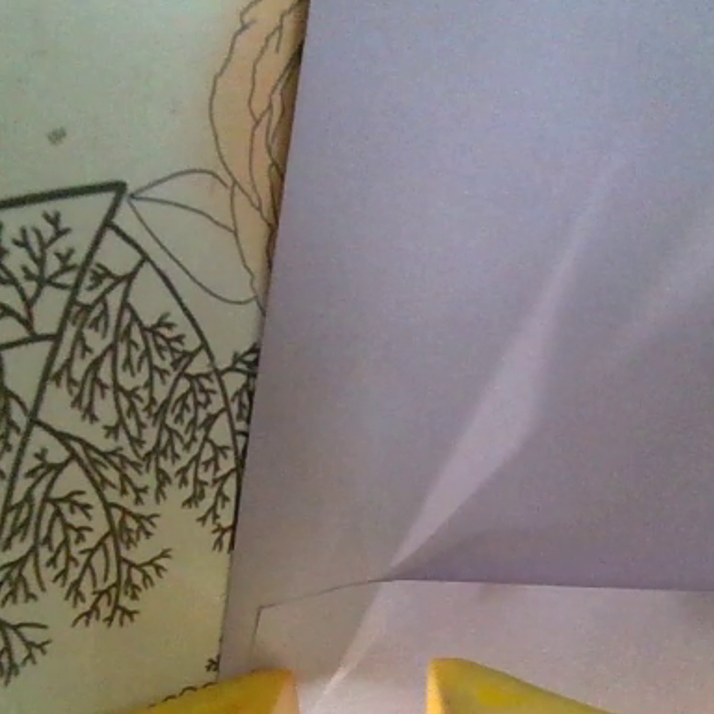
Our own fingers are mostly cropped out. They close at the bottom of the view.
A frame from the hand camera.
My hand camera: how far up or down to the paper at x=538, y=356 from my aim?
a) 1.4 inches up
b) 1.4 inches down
a) 1.4 inches up
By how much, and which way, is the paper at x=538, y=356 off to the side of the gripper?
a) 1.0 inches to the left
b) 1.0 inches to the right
b) 1.0 inches to the right
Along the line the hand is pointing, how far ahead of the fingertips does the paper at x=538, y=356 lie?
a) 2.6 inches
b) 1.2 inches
b) 1.2 inches
